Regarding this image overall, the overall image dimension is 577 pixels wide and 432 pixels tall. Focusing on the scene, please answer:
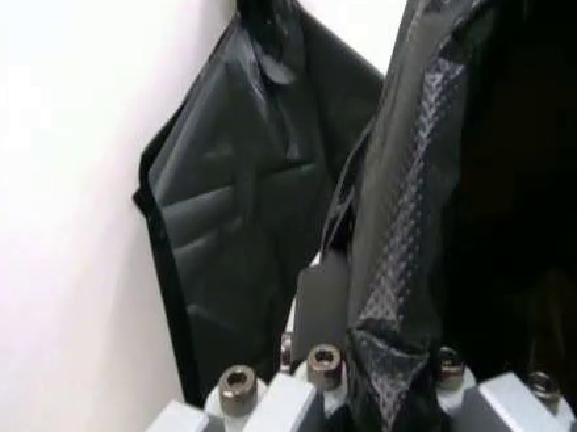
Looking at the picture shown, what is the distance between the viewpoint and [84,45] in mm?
354

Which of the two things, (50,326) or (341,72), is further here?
(341,72)

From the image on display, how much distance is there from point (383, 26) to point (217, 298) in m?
0.33

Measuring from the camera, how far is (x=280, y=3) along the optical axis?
0.41m

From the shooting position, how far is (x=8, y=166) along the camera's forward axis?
32.2 cm

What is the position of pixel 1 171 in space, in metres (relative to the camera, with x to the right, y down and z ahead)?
(-0.204, -0.023, 0.320)

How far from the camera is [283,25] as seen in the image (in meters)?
0.42

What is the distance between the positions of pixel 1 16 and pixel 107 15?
0.07 metres

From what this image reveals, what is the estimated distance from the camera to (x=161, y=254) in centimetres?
36.5

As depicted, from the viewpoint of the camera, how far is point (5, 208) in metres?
0.32

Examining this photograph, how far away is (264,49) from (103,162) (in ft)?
0.54

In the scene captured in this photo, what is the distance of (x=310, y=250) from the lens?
417 mm

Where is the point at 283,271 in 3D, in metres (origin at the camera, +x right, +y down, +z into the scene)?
(-0.004, 0.039, 0.396)

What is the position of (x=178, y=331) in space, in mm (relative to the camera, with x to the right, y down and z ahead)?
(-92, 74, 362)

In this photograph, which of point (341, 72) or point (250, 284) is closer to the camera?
point (250, 284)

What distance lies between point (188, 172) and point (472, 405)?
0.966 feet

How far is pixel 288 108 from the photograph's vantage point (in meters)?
0.43

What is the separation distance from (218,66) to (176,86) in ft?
0.13

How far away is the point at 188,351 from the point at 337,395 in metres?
0.26

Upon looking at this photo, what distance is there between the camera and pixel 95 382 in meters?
0.34
